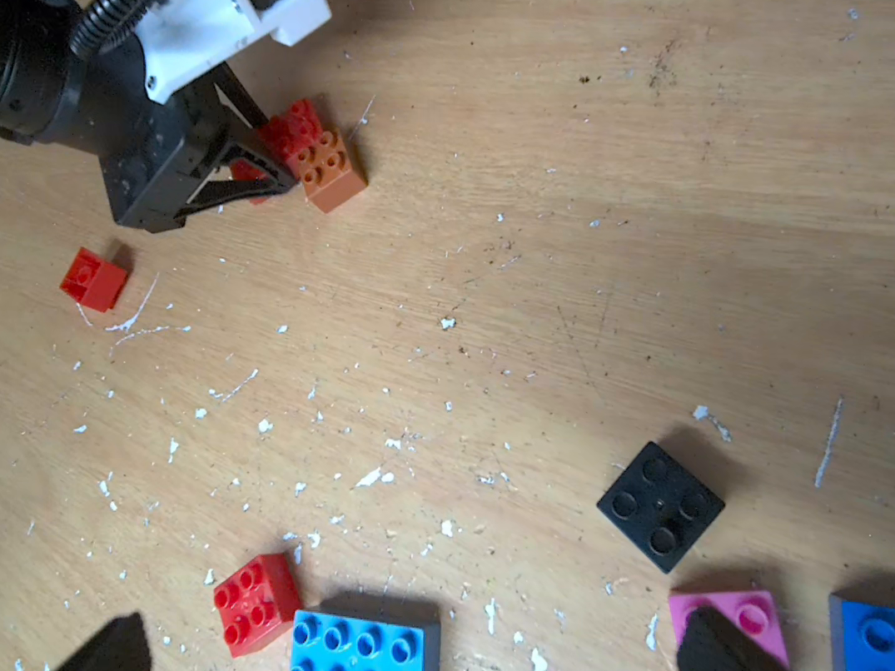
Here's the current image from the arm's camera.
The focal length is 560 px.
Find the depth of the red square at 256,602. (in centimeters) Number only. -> 26.3
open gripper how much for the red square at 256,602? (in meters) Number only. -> 0.039
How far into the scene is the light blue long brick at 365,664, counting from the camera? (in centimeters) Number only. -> 23.2
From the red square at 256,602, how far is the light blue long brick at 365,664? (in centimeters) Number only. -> 6.2
